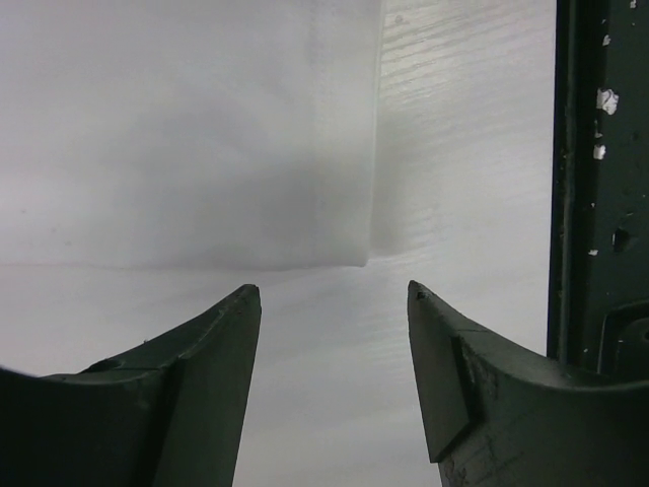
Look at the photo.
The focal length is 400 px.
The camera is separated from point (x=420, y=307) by 125 millimeters.
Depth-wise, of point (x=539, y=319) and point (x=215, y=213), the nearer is point (x=215, y=213).
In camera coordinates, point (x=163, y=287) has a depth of 169 millimeters.
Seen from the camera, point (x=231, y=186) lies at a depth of 150 millimeters.
